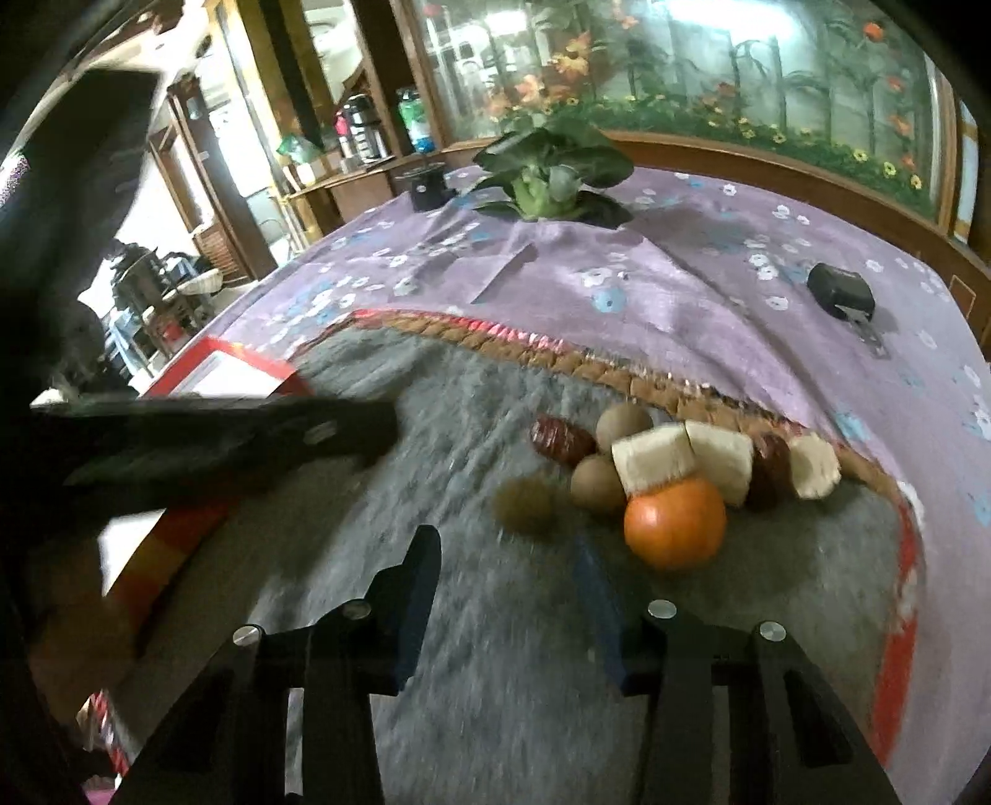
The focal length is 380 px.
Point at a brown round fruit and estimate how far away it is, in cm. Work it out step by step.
Position in the image: (596, 487)
Edges: (586, 458), (604, 514)
Apparent span = sqrt((604 - 586)^2 + (514 - 458)^2) = 59 px
Real span ≈ 2.1 cm
Depth = focal length * real span / apparent span = 380 * 2.1 / 59 = 13.5 cm
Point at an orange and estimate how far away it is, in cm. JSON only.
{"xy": [672, 526], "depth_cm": 10.4}
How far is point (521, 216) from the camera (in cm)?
34.1
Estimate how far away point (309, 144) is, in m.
1.356
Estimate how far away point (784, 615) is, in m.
0.096
